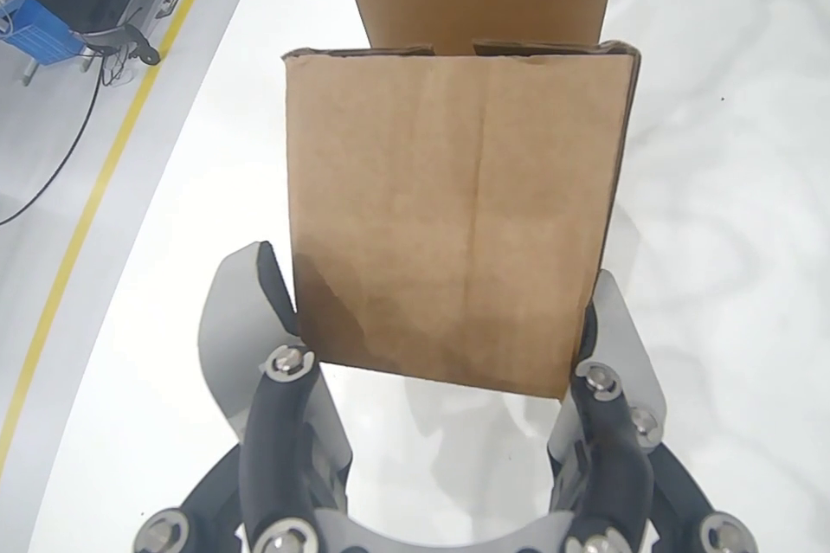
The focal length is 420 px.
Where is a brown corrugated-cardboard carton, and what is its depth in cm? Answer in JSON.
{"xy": [453, 188], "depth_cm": 10.4}
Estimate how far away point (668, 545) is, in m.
0.073
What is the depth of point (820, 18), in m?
0.191
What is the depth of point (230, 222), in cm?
28.0
